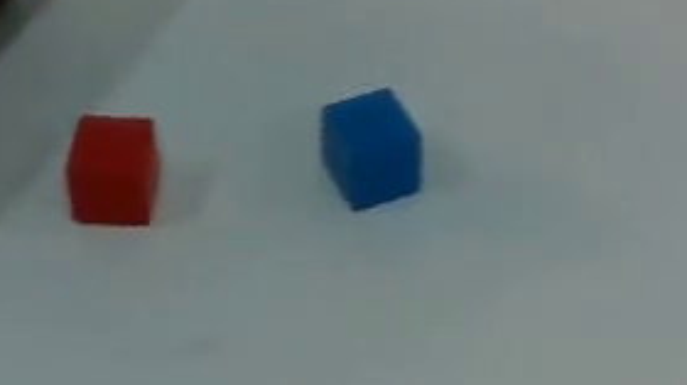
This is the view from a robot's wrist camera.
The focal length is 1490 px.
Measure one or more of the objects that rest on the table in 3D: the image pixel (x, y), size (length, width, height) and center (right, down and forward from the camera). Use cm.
1. red cube: [114, 165]; [3.1, 3.0, 2.8]; [-8.4, -0.7, 55.2] cm

